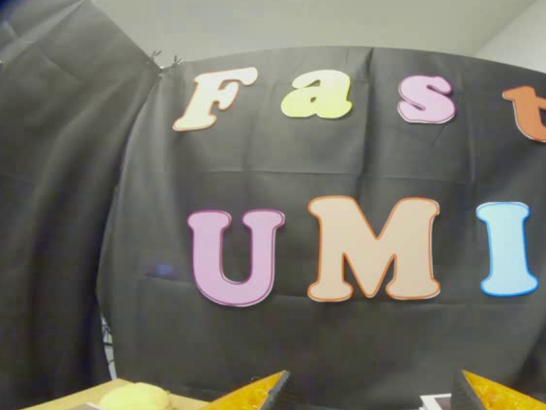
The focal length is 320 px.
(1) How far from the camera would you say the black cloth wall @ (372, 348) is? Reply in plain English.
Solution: The depth is 74.9 centimetres.
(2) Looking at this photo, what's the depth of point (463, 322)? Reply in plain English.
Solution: Depth: 68.3 centimetres.
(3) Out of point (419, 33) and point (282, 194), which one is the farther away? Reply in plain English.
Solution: That's point (419, 33).
